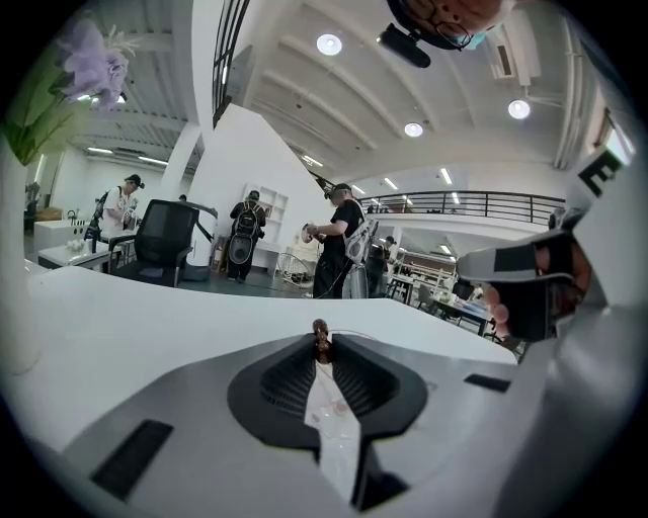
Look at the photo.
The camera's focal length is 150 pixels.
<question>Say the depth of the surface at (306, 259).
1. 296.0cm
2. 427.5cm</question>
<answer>2. 427.5cm</answer>
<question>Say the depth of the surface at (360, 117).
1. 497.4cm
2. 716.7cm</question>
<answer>1. 497.4cm</answer>
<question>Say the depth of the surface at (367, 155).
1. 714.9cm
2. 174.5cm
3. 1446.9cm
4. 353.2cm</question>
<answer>1. 714.9cm</answer>
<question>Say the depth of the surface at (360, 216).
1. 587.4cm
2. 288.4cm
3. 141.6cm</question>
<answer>3. 141.6cm</answer>
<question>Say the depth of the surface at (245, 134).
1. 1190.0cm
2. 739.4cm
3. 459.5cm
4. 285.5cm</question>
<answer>4. 285.5cm</answer>
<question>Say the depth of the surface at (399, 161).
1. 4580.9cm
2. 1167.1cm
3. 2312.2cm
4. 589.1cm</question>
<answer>4. 589.1cm</answer>
